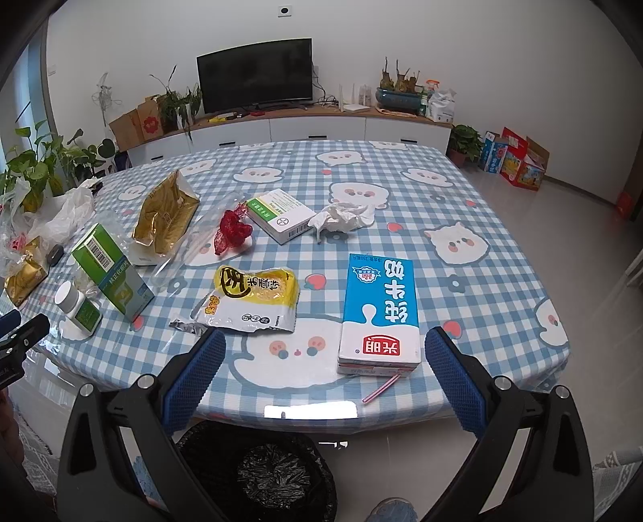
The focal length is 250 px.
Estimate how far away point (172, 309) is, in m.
0.243
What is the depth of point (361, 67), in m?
1.204
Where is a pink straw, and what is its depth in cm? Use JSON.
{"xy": [381, 388], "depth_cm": 18.5}
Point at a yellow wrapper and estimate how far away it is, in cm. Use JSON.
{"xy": [252, 299], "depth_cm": 24.6}
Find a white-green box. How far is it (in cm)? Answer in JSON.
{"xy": [281, 214], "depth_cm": 32.2}
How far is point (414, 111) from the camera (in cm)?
132.5
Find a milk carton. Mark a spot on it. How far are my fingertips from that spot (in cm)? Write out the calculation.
Where the fingertips would meet: at (329, 329), depth ≈ 12.9 cm
Milk carton: at (380, 309), depth ≈ 20.2 cm
Ahead = object depth - fingertip depth = 20.2 - 12.9 = 7.3 cm
Right of the fingertips ≈ 4.3 cm
Down from the fingertips ≈ 0.4 cm
Total distance = sqrt(ahead^2 + right^2 + down^2) = sqrt(7.3^2 + 4.3^2 + 0.4^2) = 8.5 cm
